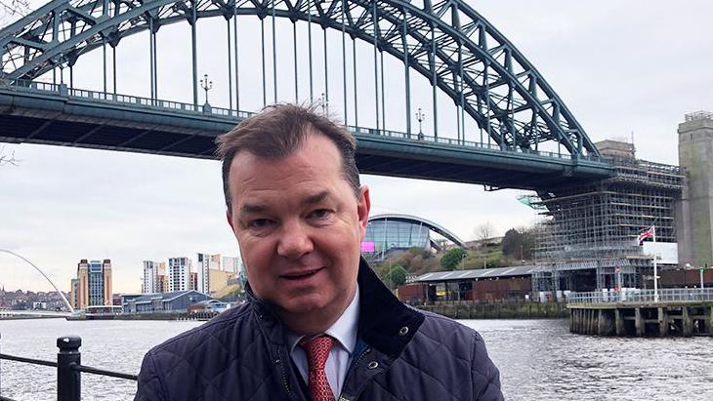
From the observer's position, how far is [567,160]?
197 ft

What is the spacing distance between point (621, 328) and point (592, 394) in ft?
89.4

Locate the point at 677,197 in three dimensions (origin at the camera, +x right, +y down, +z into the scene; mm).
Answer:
(23548, -208, 65562)

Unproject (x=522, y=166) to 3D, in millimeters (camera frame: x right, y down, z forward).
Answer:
(10251, -2114, 55090)

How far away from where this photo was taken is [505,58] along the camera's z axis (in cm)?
6384

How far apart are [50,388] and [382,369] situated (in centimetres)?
2093

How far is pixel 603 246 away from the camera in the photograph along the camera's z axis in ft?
208

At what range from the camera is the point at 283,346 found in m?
1.78

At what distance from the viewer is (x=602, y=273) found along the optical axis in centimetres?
6322

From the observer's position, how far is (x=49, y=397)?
62.0 feet

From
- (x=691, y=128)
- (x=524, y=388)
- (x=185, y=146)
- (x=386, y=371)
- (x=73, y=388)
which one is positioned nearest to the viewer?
(x=386, y=371)

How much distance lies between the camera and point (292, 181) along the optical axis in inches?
70.3

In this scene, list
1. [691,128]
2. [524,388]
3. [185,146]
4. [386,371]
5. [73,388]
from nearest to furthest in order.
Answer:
[386,371]
[73,388]
[524,388]
[185,146]
[691,128]

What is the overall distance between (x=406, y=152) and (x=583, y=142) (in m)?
23.4

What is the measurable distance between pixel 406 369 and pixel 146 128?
128 ft

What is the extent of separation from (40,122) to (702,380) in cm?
2928

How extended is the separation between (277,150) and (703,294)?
46.4 m

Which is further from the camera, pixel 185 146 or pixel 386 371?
pixel 185 146

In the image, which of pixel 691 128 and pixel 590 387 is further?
pixel 691 128

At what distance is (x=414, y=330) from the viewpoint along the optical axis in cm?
183

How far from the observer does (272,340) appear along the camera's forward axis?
70.1 inches

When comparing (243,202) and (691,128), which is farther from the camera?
(691,128)

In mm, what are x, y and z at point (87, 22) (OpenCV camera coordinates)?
(-12689, -8382, 41441)
